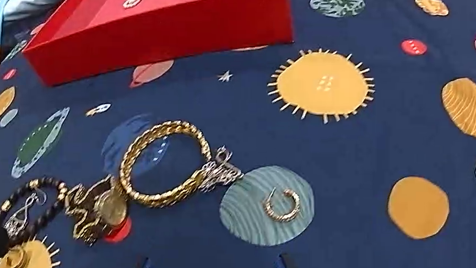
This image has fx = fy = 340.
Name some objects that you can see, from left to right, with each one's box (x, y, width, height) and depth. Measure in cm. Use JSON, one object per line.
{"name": "gold ring", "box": [119, 120, 93, 87], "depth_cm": 22.4}
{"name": "silver chain", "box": [199, 147, 45, 45], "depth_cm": 19.6}

